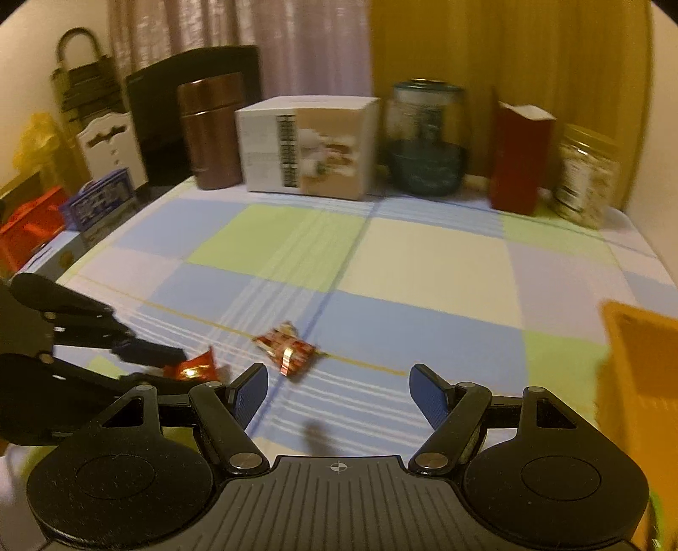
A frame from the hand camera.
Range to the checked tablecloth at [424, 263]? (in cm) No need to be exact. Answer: Roughly 31 cm
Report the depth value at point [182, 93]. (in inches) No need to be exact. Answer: Roughly 16 in
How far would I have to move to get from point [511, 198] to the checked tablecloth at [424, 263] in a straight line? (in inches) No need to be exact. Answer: Roughly 8 in
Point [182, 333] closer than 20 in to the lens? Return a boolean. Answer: True
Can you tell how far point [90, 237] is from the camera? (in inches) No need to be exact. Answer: Roughly 26 in
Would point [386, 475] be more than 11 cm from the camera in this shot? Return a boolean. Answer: False
